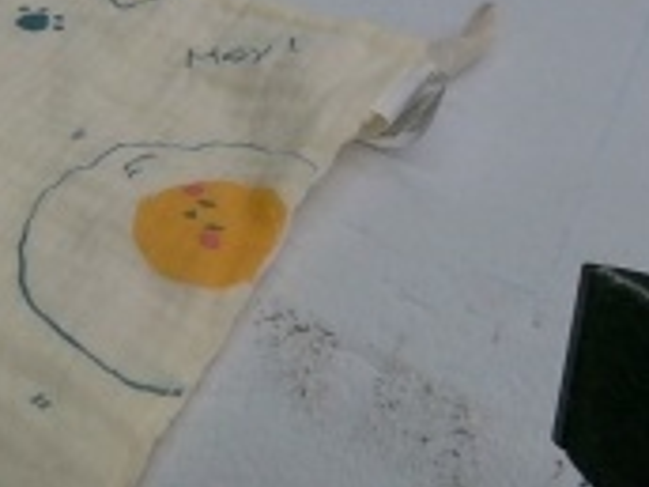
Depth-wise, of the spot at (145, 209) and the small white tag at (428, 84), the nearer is the spot at (145, 209).
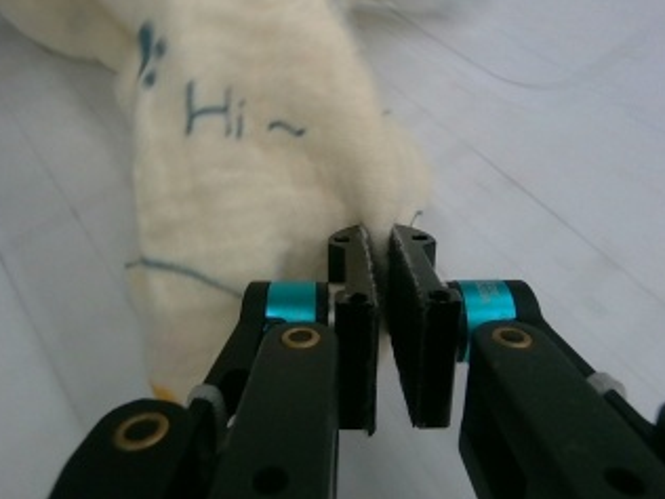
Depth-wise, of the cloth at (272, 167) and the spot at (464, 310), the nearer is the spot at (464, 310).
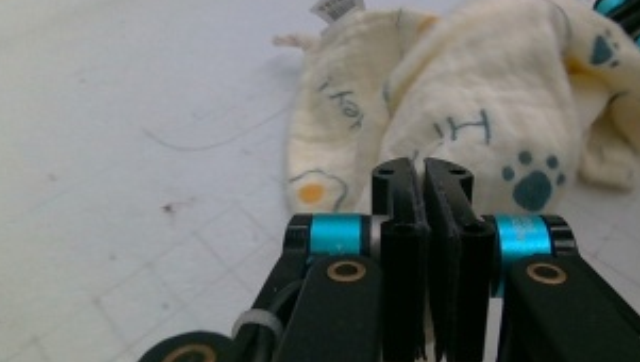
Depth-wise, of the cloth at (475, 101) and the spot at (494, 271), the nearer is the spot at (494, 271).
